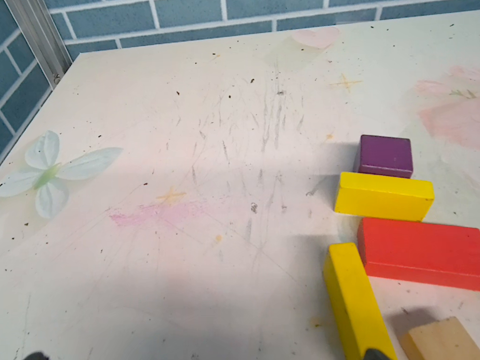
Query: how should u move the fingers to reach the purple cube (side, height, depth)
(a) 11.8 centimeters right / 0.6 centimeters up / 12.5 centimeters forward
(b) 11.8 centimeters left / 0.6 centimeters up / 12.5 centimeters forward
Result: a
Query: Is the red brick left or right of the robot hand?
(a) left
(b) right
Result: b
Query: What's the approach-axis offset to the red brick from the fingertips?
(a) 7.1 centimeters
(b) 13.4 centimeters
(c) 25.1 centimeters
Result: a
